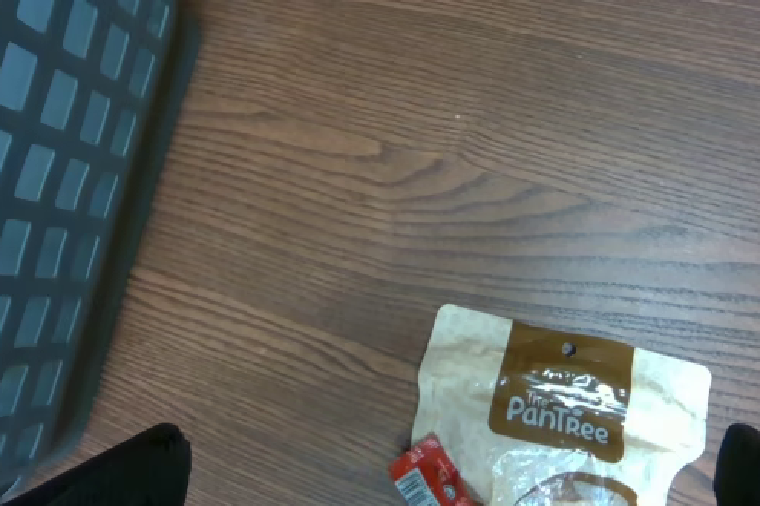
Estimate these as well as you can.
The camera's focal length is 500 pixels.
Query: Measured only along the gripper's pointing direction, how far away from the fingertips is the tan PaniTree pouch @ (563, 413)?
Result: 13.6 cm.
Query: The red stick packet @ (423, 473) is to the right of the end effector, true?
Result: No.
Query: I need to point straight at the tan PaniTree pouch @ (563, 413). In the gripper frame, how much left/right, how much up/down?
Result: 6.4 cm to the right, 11.0 cm down.
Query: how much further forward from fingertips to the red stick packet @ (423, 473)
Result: 12.7 cm.
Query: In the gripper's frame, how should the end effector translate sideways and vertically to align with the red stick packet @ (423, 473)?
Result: 1.1 cm to the left, 14.4 cm down.
